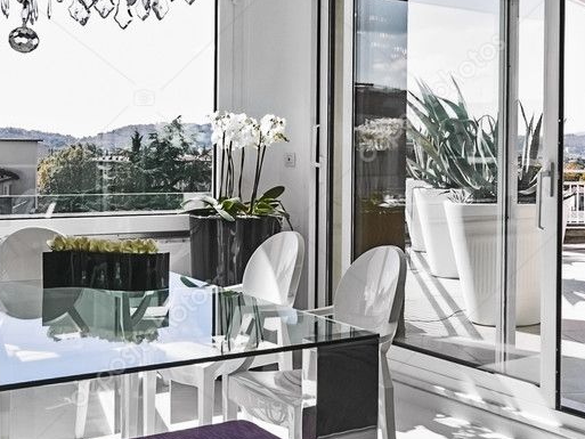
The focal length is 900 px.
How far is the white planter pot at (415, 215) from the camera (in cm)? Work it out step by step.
Opposite edges: (416, 179), (415, 250)
Real span ≈ 36.9 cm
Apparent span = √((416 - 415)² + (250 - 179)²) = 71 px
Distance from the camera = focal length × real span / apparent span = 900 × 36.9 / 71 = 467.7 cm
